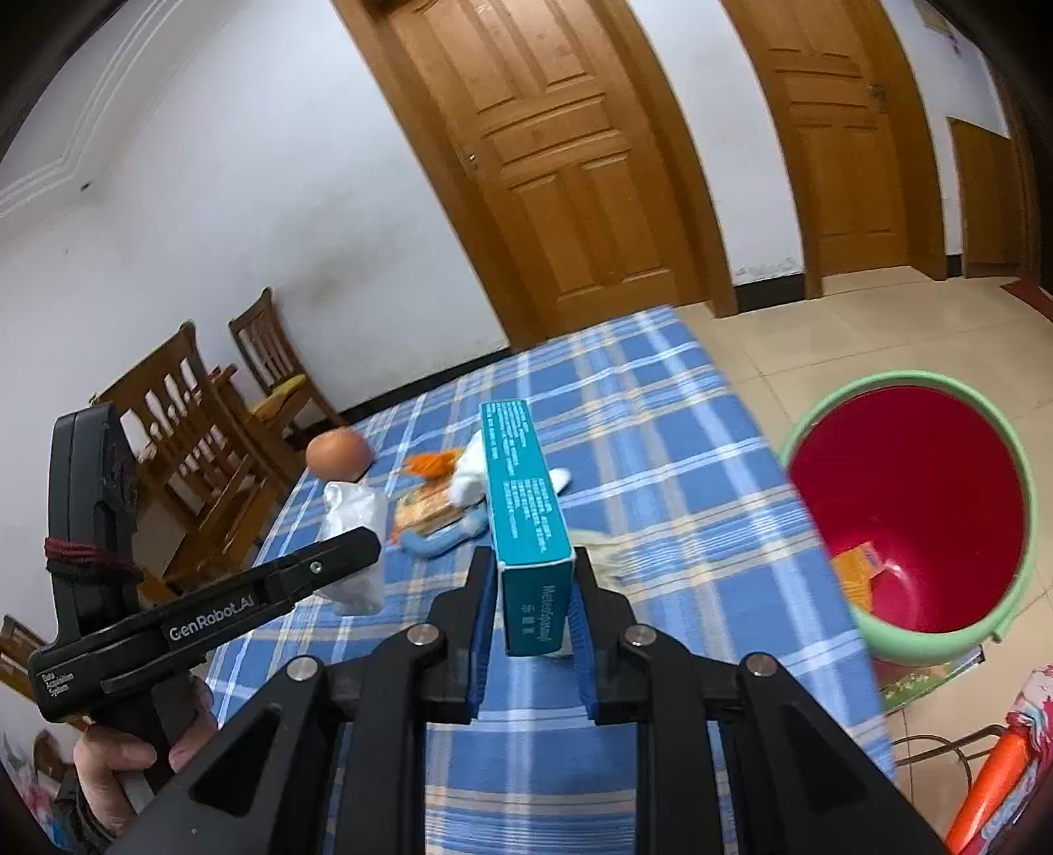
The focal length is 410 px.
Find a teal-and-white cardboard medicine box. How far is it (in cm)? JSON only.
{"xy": [532, 544], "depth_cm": 10.0}
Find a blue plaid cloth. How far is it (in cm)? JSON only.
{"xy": [670, 464], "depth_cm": 27.1}
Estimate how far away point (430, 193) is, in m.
1.283
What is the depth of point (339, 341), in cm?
173.3
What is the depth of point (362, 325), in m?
1.680
